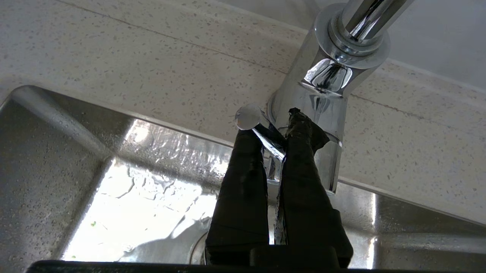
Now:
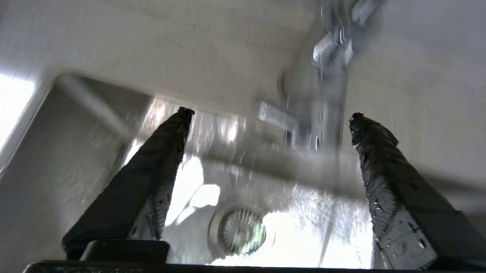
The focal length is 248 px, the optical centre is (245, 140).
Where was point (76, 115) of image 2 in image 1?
[41, 132]
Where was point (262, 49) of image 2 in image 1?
[254, 66]
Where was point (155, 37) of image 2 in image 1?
[133, 48]
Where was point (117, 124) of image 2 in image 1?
[94, 140]
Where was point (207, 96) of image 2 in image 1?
[187, 118]
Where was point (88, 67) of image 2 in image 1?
[52, 79]
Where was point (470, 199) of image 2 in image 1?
out of view
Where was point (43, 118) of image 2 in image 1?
out of view
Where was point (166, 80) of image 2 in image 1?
[142, 97]
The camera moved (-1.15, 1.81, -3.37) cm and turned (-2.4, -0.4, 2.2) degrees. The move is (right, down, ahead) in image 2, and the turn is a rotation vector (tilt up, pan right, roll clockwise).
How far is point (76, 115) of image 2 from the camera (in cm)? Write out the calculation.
Same point in image 1: (41, 132)
Lens distortion: small
With the camera's turn undone = (41, 132) rotated by (2.4, 0.4, -2.2) degrees = (43, 129)
Shift in x = 43 - 76 = -33 px
Pixels from centre = 43 - 245 = -202 px
Depth = (focal length × move right - pixels from centre × move ahead) / shift = (248 × (-1.15) - (-202) × (-3.37)) / (-33) = (-285.2 - 680.74) / (-33) = -965.94 / (-33) = 29.3 cm
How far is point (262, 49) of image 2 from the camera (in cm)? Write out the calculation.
Same point in image 1: (254, 66)
Lens distortion: small
With the camera's turn undone = (254, 66) rotated by (2.4, 0.4, -2.2) degrees = (253, 54)
Shift in x = 253 - 262 = -9 px, too small to triangulate
Depth ≈ 27.5 cm
